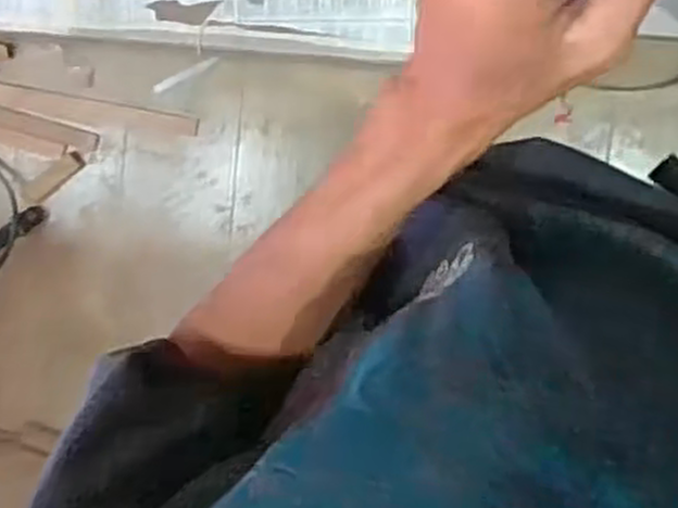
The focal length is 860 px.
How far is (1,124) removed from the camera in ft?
5.05

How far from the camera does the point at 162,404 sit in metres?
0.38

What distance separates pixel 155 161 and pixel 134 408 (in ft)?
3.96

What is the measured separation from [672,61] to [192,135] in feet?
2.65

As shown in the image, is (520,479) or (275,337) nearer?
(520,479)

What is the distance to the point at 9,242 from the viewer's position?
5.029 feet

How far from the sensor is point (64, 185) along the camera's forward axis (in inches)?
60.98

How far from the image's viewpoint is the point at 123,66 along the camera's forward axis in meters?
1.53

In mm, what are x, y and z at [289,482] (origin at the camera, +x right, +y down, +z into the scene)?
(-16, 67, 269)

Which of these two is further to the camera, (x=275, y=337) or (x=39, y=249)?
(x=39, y=249)

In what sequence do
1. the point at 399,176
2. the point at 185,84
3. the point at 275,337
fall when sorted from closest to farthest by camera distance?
the point at 399,176, the point at 275,337, the point at 185,84

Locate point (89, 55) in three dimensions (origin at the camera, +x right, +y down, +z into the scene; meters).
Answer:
(-0.459, -0.363, 1.508)

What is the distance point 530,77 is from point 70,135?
54.72 inches

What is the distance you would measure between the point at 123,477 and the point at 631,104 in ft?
4.22

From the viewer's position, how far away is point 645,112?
143.0 cm

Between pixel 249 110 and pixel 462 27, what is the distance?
4.174 ft

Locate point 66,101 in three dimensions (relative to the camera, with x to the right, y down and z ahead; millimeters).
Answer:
(-513, -287, 1550)

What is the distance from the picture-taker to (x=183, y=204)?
1561 millimetres

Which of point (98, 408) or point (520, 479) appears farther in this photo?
point (98, 408)

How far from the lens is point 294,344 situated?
0.42 m

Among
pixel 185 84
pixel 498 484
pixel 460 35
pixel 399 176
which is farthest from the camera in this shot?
pixel 185 84

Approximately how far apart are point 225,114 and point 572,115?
590 mm

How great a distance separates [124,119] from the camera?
1.51 meters
